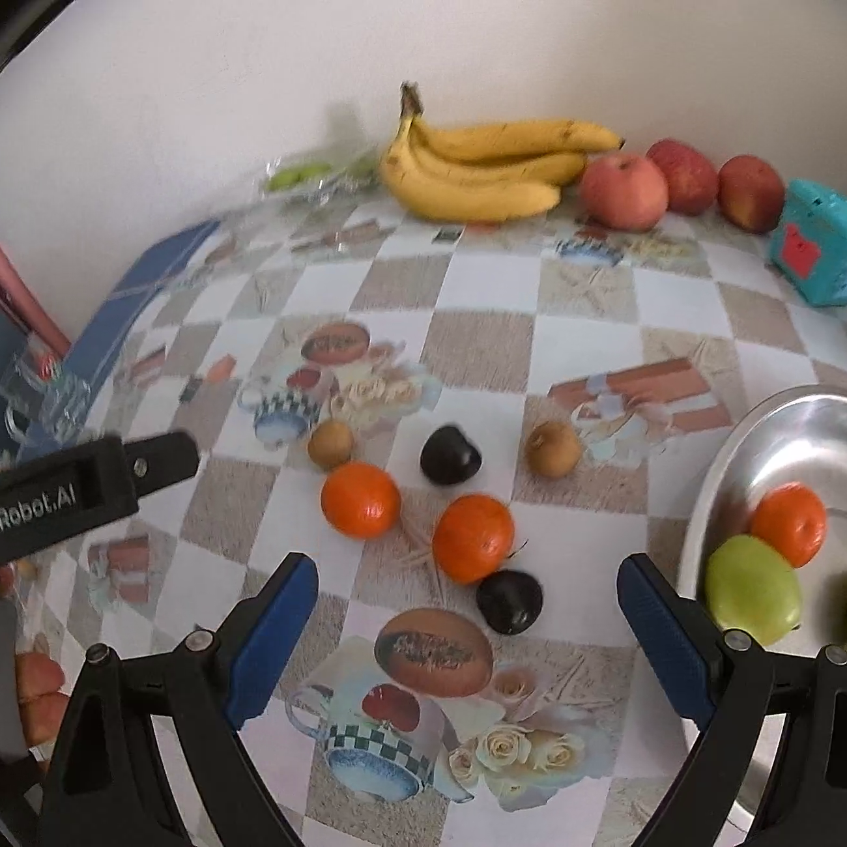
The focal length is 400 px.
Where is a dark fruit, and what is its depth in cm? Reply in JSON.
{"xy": [507, 595], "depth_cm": 14.6}
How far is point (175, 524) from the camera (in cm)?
20.7
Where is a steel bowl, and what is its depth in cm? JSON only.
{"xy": [765, 448], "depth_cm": 15.7}
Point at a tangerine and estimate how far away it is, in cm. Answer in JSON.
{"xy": [359, 495], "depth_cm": 16.5}
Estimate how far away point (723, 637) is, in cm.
6.6
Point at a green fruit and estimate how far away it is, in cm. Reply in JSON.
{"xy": [754, 595], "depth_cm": 11.7}
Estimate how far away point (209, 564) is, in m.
0.19
